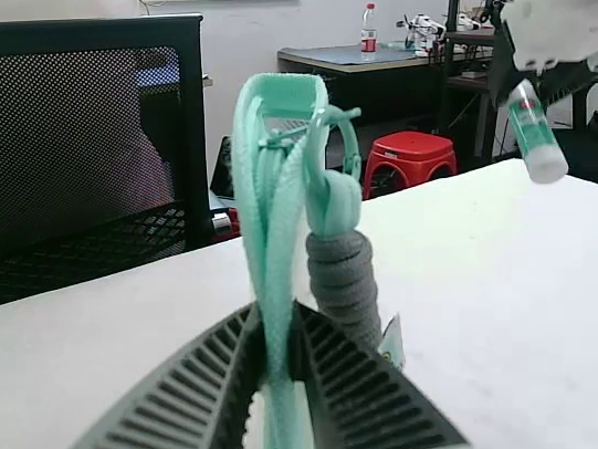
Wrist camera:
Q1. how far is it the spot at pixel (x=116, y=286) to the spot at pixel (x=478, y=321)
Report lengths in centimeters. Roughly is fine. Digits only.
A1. 31

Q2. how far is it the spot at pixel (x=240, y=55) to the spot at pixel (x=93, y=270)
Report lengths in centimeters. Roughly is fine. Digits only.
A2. 213

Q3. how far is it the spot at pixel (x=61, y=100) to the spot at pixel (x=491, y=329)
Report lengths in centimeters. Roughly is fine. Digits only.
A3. 55

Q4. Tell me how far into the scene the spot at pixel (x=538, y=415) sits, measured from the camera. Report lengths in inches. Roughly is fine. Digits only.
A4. 11

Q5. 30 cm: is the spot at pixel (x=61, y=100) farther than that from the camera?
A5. yes

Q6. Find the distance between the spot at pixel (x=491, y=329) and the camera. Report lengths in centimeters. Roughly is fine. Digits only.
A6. 35

